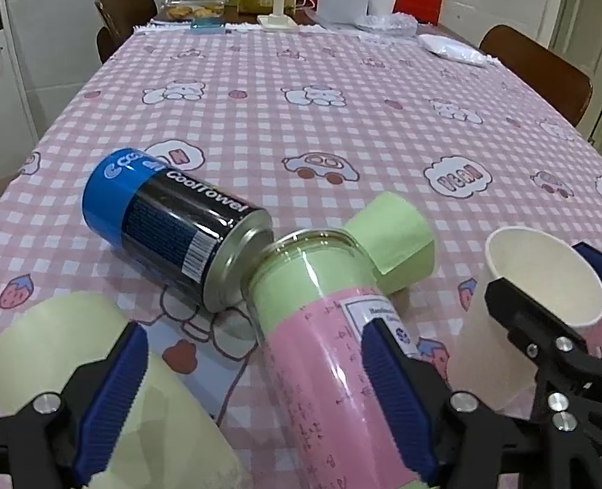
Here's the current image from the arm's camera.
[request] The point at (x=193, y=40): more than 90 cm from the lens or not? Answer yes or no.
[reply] No
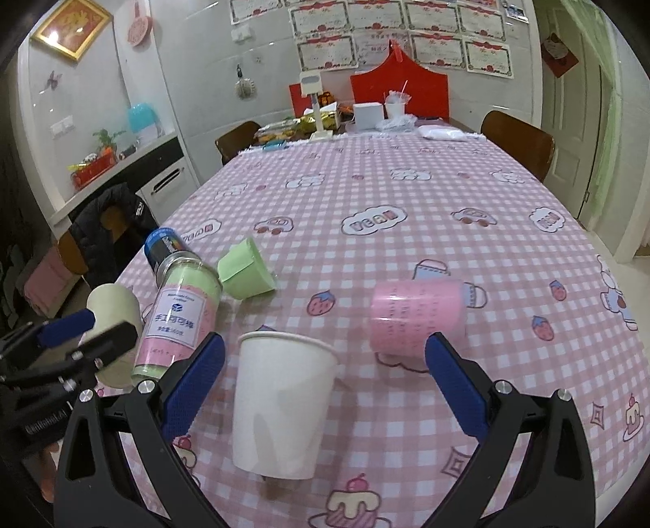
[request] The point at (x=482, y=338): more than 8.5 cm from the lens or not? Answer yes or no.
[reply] Yes
